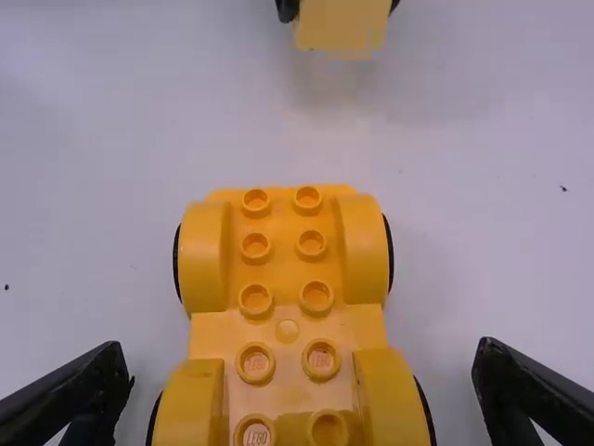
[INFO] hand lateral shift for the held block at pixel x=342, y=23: 1.5 cm to the right
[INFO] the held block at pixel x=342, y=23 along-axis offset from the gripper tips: 7.9 cm
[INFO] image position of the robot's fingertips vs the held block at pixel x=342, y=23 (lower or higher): lower
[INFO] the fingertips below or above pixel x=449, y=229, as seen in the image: below
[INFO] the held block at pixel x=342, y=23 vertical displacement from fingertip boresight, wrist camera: 8.2 cm up
